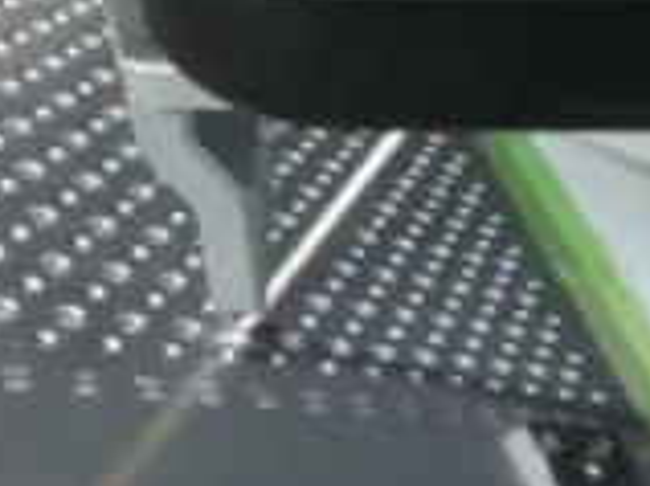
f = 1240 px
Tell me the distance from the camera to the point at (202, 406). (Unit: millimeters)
361mm

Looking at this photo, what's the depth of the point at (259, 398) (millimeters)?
378mm

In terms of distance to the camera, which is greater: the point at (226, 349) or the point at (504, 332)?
the point at (504, 332)

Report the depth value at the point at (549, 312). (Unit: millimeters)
520mm

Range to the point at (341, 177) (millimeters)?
503mm

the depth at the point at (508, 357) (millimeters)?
476mm

